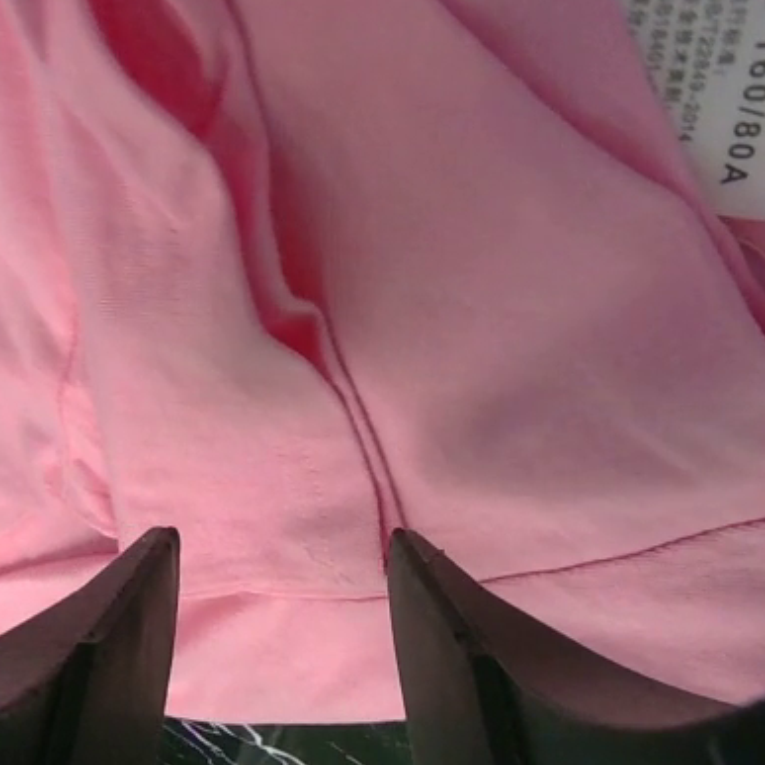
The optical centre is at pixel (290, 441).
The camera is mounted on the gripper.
Q1. Assuming camera axes x forward, y right, z up, what's the position vector of the size label with respect to the gripper fingertips, in centimetres?
A1. (-5.8, 5.4, 6.8)

